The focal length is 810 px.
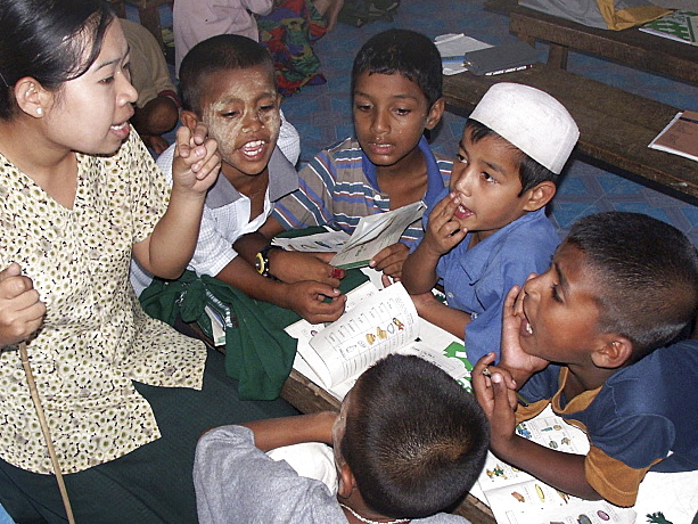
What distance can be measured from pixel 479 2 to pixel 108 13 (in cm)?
495

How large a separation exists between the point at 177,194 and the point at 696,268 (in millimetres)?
1237

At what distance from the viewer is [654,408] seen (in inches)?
66.2

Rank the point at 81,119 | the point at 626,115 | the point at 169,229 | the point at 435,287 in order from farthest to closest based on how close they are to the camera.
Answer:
the point at 626,115
the point at 435,287
the point at 169,229
the point at 81,119

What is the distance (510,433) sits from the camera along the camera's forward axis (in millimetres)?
1806

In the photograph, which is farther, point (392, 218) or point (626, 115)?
point (626, 115)

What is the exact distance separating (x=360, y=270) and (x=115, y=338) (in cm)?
79

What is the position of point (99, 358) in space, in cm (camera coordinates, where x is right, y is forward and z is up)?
(-65, 209, -25)

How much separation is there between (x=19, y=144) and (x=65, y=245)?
251 mm

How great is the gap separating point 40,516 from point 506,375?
151 centimetres

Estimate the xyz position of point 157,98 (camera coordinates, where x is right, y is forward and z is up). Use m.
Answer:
(-0.99, 4.20, 0.84)

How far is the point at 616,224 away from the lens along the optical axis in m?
1.79

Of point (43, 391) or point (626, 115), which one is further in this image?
point (626, 115)

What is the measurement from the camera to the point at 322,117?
464cm

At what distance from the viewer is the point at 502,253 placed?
218 centimetres

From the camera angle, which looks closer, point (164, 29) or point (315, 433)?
point (315, 433)

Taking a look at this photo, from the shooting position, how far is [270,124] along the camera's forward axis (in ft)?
8.02

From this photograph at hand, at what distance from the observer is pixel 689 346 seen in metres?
1.99

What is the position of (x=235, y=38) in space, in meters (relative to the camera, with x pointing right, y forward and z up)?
(-0.34, 2.43, 0.67)

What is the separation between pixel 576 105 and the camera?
12.2ft

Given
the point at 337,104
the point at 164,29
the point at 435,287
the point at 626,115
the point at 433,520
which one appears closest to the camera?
the point at 433,520

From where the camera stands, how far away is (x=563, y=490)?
1.84 metres

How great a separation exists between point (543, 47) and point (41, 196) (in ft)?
15.2
